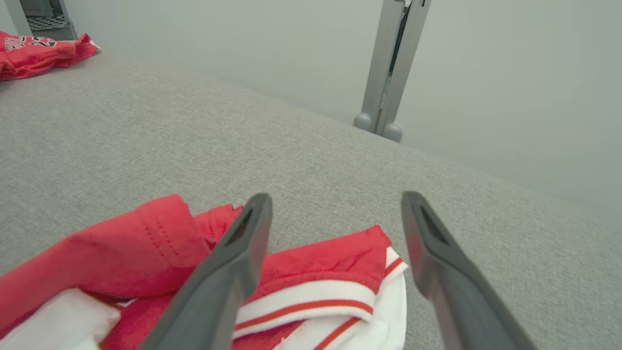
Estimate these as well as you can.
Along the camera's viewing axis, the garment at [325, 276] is 7.0 in out.
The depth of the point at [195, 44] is 32.6 in.
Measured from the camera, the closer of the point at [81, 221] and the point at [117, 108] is the point at [81, 221].
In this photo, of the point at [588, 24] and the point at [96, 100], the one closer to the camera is the point at [96, 100].
